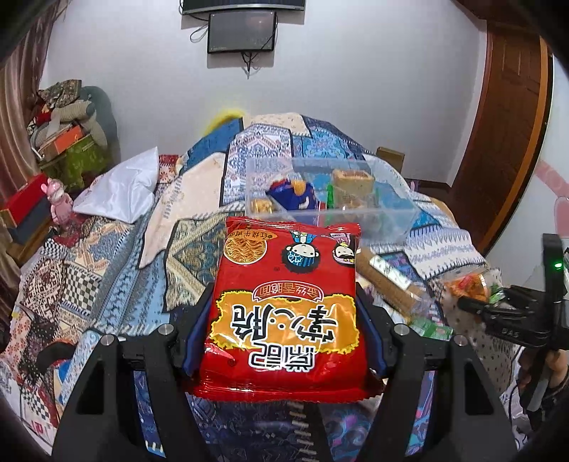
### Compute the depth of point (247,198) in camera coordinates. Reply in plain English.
In this image, the depth of point (247,198) is roughly 0.278m.

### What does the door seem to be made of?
Brown wood

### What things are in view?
A red food packet, a clear bin with items in it, a patterned cloth, a white pillow-like bag, a pink plush toy, black gripper parts, a dark screen and a door are in view.

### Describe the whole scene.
A black gripper holds a shiny red food packet in front of a surface covered with a patchwork-patterned cloth. Behind it is a clear bin with several items inside, and more packages lie nearby. The room has pale walls, a dark screen up high and a brown door on the right, where a hand holds another black device.

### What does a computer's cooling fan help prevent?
Overheating

